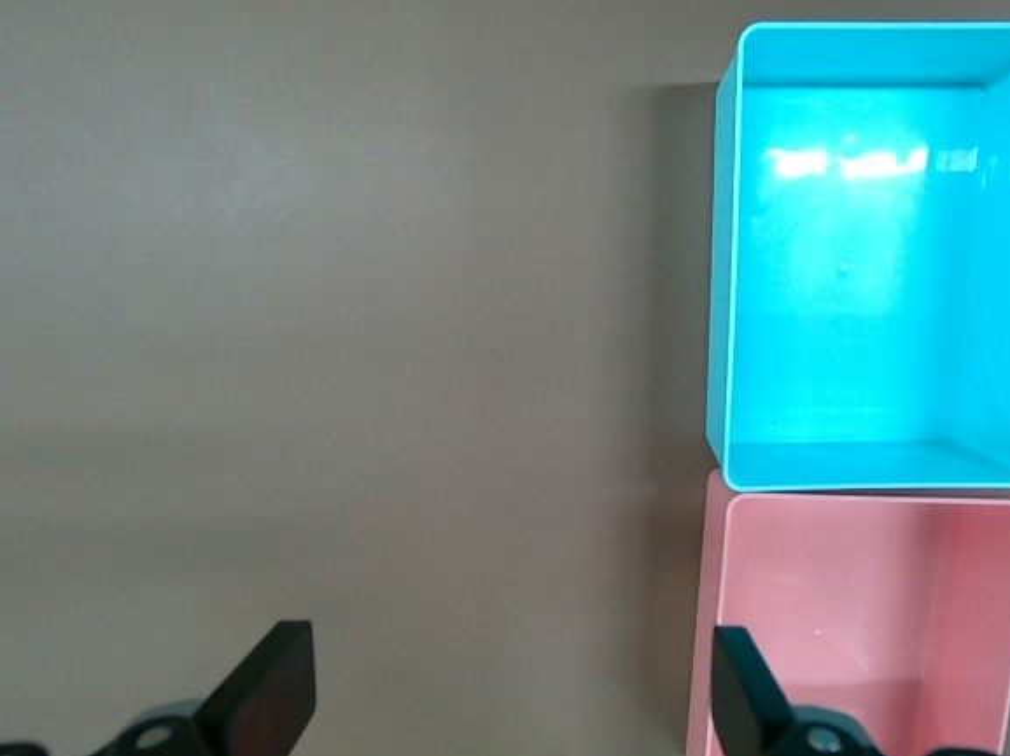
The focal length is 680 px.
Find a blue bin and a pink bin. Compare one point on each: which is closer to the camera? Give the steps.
Blue bin: pixel (900, 158), depth ≈ 54.7 cm
Pink bin: pixel (881, 604), depth ≈ 61.4 cm
Depths: 54.7 < 61.4
Closer: blue bin
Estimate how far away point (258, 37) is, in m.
0.525
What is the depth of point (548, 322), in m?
0.568
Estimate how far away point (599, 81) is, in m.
0.535
